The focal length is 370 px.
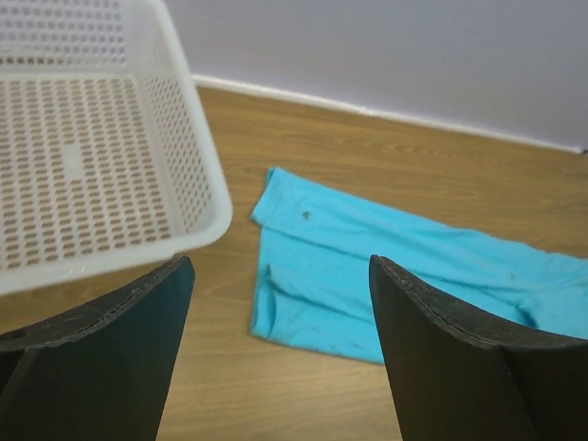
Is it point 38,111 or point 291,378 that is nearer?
point 291,378

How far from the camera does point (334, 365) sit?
40.9 centimetres

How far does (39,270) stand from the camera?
0.873 ft

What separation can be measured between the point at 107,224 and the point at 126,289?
336 mm

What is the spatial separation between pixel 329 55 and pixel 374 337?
1.321 ft

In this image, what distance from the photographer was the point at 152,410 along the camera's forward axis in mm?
107

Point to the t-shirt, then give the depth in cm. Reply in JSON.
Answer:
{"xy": [359, 230], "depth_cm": 50.2}

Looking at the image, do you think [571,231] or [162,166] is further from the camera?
[571,231]

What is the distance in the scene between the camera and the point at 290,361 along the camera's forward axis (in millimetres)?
397

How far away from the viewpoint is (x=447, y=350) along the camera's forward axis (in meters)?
0.075

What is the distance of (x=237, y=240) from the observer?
0.446 meters

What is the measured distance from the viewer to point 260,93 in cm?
57.8

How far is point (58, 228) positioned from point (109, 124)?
0.501 ft

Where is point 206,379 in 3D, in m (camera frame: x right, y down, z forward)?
(-0.086, 0.157, 0.364)

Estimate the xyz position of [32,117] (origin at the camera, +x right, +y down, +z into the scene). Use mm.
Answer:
(-309, -122, 439)

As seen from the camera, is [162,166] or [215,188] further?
[162,166]

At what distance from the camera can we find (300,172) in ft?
1.720

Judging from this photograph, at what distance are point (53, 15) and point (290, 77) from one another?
0.313 metres
